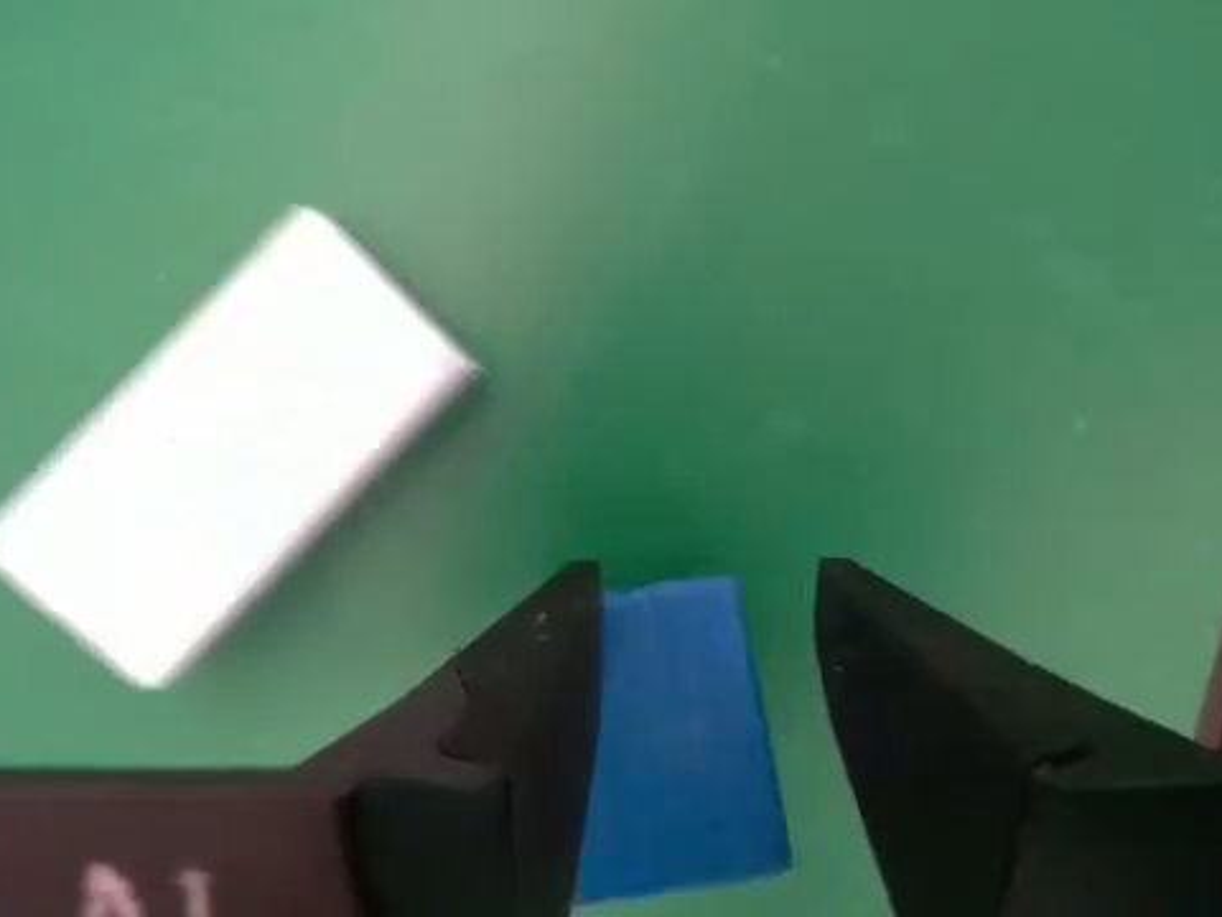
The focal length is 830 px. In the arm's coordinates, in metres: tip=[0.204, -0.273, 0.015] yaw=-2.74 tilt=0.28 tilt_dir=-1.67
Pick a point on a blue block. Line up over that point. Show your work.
Blue block: pixel (686, 734)
Going straight down, the gripper lands at: (706, 610)
Error right in the image ≈ -0.004 m
Error up in the image ≈ -0.012 m
Image right, in the arm's axes = (cos(yaw), sin(yaw)) = (cos(-2.74), sin(-2.74)) = (-0.920, -0.391)
Image up, in the arm's axes = (-sin(yaw), cos(yaw)) = (0.391, -0.920)
Move = error right × image right + error up × image up = -0.004 × (-0.920, -0.391) + (-0.012) × (0.391, -0.920) = (-0.001, 0.013) m
Goal = tip + move = (0.204, -0.273) + (-0.001, 0.013) = (0.203, -0.260) m
Distance to move = √((-0.001)² + 0.013²) = 0.013 m
Lined up to begin with (within 0.02 m)? 0.013 < 0.02, so yes
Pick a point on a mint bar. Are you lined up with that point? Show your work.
Mint bar: pixel (217, 485)
Going straight down, the gripper lands at: (706, 610)
Error right in the image ≈ -0.061 m
Error up in the image ≈ 0.017 m
Image right, in the arm's axes = (cos(yaw), sin(yaw)) = (cos(-2.74), sin(-2.74)) = (-0.920, -0.391)
Image up, in the arm's axes = (-sin(yaw), cos(yaw)) = (0.391, -0.920)
Move = error right × image right + error up × image up = -0.061 × (-0.920, -0.391) + 0.017 × (0.391, -0.920) = (0.063, 0.008) m
Goal = tip + move = (0.204, -0.273) + (0.063, 0.008) = (0.267, -0.265) m
Distance to move = √(0.063² + 0.008²) = 0.064 m
Lined up (within 0.02 m)? 0.064 ≥ 0.02, so no
